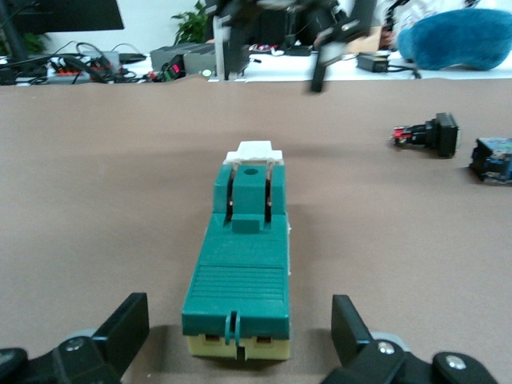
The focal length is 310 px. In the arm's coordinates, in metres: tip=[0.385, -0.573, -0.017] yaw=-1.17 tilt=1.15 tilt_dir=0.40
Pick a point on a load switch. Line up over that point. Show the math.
Load switch: at (240, 280)
Spot straight below the gripper: (239, 312)
Gap right in the picture ≈ 0.003 m
Gap up in the picture ≈ -0.012 m (measured in the arm's xy plane; from this camera angle, the point appears above the landing spot)
Picture right, in the arm's axes = (cos(yaw), sin(yaw)) = (cos(-1.17), sin(-1.17)) = (0.390, -0.921)
Picture up, in the arm's axes = (-sin(yaw), cos(yaw)) = (0.921, 0.390)
Move = gap right × picture right + gap up × picture up = 0.003 × (0.390, -0.921) + (-0.012) × (0.921, 0.390) = (-0.010, -0.007) m
Goal = tip + move = (0.385, -0.573) + (-0.010, -0.007) = (0.375, -0.580) m
Length of the move = √((-0.010)² + (-0.007)²) = 0.012 m
Lined up before moving (within 0.02 m)? 0.012 < 0.02, so yes
